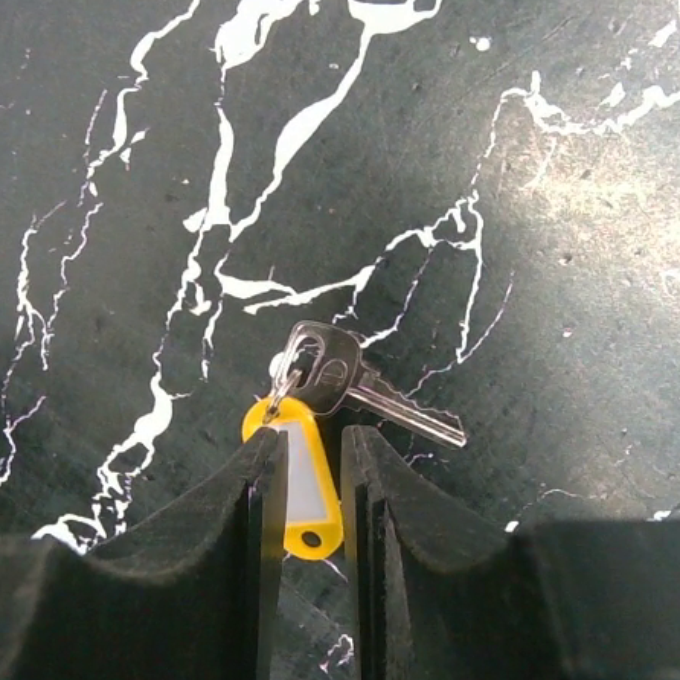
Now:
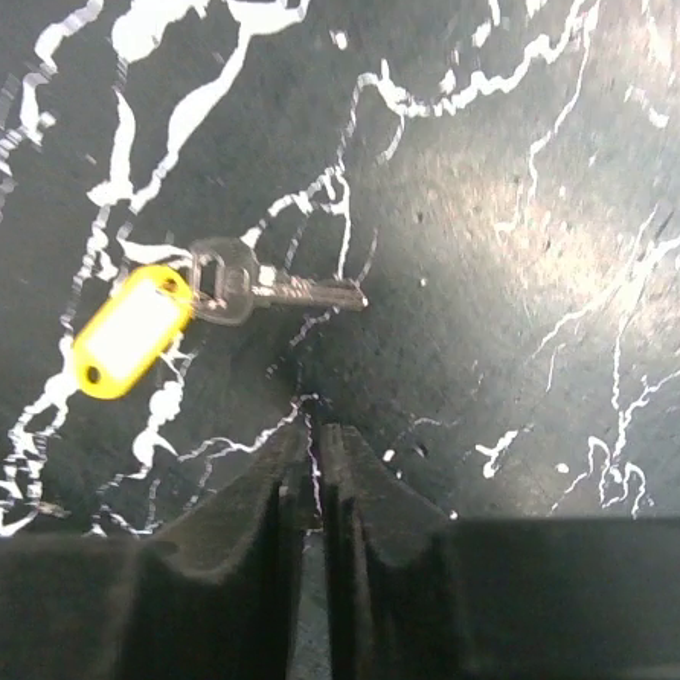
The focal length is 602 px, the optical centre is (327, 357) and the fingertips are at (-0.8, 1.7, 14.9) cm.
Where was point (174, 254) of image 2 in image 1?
[275, 289]
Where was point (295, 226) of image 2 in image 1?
[416, 264]
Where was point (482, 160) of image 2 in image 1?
[651, 192]
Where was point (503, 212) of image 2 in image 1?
[674, 256]
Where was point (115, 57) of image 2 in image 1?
[216, 67]
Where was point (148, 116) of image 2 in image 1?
[251, 134]
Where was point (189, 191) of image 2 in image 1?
[295, 219]
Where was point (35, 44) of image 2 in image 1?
[126, 51]
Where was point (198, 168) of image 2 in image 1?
[306, 193]
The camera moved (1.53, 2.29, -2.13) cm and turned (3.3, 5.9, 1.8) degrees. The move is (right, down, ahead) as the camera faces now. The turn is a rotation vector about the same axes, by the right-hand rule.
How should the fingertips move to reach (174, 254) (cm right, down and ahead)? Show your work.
Same point in image 1: (275, 289)
Lens distortion: small
Without the rotation = (275, 289) rotated by (-3.3, -5.9, -1.8) degrees = (211, 326)
Parallax in y = 326 - 254 = 72 px
Pixels from centre = 326 - 357 = -31 px
Depth = (focal length * move down - pixels from centre * move ahead) / parallax = (602 * 2.29 - (-31) * (-2.13)) / 72 = (1378.58 - 66.03) / 72 = 1312.55 / 72 = 18.2 cm
Right of the camera = (x - centre x) * depth / focal length = (174 - 327) * 18.2 / 602 = -4.6 cm
Down from the camera = (y - centre y) * depth / focal length = (254 - 357) * 18.2 / 602 = -3.1 cm
From the fingertips = (right, down, depth) - fingertips = (-4.6, -3.1, 18.2) - (-0.8, 1.7, 14.9) = (-3.8, -4.8, 3.3) cm
Between the fingers? no
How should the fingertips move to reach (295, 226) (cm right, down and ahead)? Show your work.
Same point in image 1: (416, 264)
Lens distortion: small
Without the rotation = (416, 264) rotated by (-3.3, -5.9, -1.8) degrees = (351, 298)
Parallax in y = 298 - 226 = 72 px
Pixels from centre = 298 - 357 = -59 px
Depth = (focal length * move down - pixels from centre * move ahead) / parallax = (602 * 2.29 - (-59) * (-2.13)) / 72 = (1378.58 - 125.67) / 72 = 1252.91 / 72 = 17.4 cm
Right of the camera = (x - centre x) * depth / focal length = (295 - 327) * 17.4 / 602 = -0.9 cm
Down from the camera = (y - centre y) * depth / focal length = (226 - 357) * 17.4 / 602 = -3.8 cm
From the fingertips = (right, down, depth) - fingertips = (-0.9, -3.8, 17.4) - (-0.8, 1.7, 14.9) = (-0.1, -5.5, 2.5) cm
Between the fingers? no
